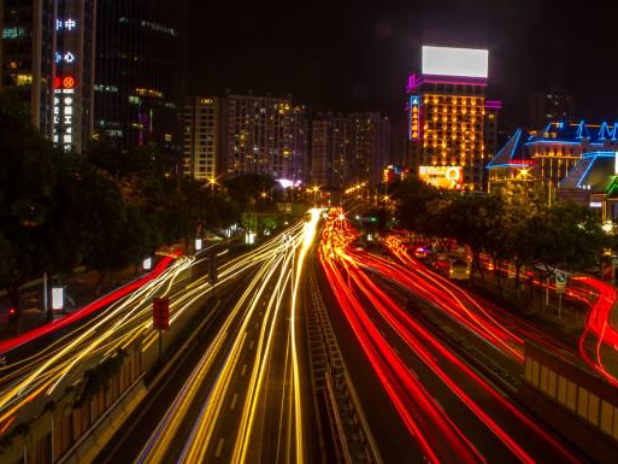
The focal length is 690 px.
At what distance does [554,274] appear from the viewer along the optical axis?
34.2 metres

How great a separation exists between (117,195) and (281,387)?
1642 centimetres

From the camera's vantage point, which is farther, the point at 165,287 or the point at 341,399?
the point at 165,287

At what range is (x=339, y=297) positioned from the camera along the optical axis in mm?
41353

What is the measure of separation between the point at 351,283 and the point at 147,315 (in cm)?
1805

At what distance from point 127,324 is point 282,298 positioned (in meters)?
12.0

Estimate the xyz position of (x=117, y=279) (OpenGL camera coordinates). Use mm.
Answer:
(-13947, -3421, -50308)

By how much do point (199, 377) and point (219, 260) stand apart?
1690 inches

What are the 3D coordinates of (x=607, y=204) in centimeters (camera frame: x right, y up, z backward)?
(3201, 297, -7322)

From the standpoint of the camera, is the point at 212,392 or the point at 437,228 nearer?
the point at 212,392

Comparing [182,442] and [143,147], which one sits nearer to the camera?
[182,442]

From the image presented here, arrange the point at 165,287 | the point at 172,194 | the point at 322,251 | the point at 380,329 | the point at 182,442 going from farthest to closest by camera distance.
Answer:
the point at 322,251 → the point at 172,194 → the point at 165,287 → the point at 380,329 → the point at 182,442

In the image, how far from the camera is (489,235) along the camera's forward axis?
133 ft

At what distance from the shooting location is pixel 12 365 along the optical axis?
900 inches

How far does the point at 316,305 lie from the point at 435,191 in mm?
45261

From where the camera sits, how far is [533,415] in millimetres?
17697

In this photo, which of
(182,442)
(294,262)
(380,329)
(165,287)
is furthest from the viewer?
(294,262)

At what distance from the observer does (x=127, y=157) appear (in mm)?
46501

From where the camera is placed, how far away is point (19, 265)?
82.2 feet

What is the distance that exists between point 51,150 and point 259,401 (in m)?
12.9

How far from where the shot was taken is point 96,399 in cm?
1584

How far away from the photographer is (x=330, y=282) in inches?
1925

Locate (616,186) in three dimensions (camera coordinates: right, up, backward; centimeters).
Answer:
(3104, 463, -6904)
